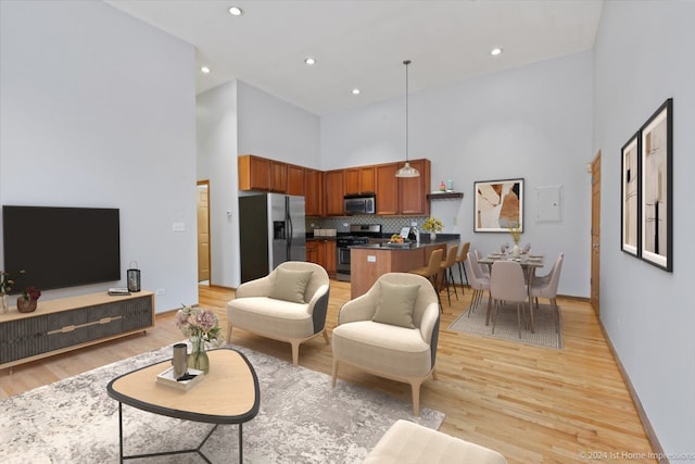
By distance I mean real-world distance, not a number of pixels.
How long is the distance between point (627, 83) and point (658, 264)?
1815 mm

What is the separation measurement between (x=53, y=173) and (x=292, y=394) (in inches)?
134

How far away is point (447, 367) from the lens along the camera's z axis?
2.86 metres

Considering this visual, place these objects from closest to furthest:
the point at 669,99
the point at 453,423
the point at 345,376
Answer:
the point at 669,99 → the point at 453,423 → the point at 345,376

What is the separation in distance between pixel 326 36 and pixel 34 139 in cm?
364

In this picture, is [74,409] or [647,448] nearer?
[647,448]

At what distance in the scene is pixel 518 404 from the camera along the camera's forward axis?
2.28m

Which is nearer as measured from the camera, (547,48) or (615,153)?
(615,153)

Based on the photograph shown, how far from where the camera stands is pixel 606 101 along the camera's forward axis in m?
3.65

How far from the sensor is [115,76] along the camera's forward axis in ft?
12.6

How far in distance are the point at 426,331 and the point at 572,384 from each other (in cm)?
139

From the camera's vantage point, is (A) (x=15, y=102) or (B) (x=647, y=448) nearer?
(B) (x=647, y=448)

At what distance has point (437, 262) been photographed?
4559mm

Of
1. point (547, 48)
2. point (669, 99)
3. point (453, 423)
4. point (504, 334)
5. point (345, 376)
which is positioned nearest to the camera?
point (669, 99)

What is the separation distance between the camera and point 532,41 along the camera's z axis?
4.71m

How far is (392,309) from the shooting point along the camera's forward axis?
260cm

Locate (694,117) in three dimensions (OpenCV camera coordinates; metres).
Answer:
(1.52, -0.50, 1.39)

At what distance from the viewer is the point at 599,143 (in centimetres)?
407

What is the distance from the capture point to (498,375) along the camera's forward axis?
271cm

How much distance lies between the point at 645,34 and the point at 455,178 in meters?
3.98

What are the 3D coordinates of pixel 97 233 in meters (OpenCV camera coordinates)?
(-2.86, 0.01, 3.62)

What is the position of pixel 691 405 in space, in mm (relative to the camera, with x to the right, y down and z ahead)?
(1493, 755, 1378)

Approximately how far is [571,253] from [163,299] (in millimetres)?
6224
